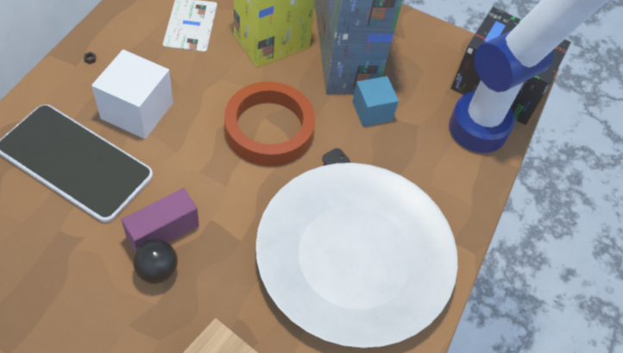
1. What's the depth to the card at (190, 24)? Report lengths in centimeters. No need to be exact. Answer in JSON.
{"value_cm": 86}
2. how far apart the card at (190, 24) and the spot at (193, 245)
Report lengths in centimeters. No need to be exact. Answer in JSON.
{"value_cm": 31}
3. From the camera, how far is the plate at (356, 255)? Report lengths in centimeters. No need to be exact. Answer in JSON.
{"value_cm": 71}
